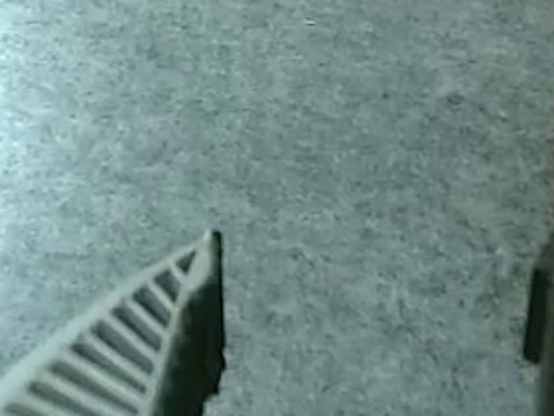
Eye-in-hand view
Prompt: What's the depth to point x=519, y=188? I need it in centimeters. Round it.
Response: 34 centimeters

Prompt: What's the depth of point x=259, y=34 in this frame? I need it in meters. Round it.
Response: 0.37 meters

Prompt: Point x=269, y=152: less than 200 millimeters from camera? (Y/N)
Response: N

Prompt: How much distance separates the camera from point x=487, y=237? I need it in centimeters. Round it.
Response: 32 centimeters

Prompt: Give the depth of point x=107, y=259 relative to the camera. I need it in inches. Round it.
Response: 12 inches

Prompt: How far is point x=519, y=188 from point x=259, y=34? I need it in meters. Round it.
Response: 0.13 meters

